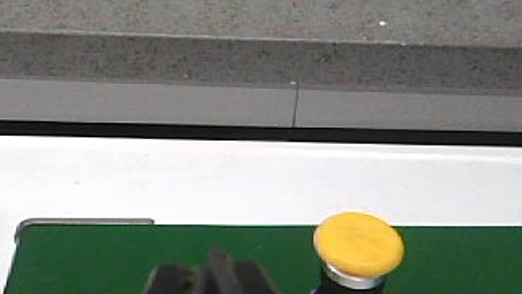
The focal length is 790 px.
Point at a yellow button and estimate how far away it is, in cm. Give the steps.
Location: (356, 243)
Endpoints: (315, 244), (403, 244)
Size in pixels = 403 - 315 = 88 px
Actual size ≈ 4.0 cm
Distance from the camera = focal length · actual size / size in pixels = 790 · 4.0 / 88 = 35.9 cm
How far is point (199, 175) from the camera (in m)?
0.61
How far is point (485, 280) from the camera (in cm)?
42.9
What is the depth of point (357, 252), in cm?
35.2
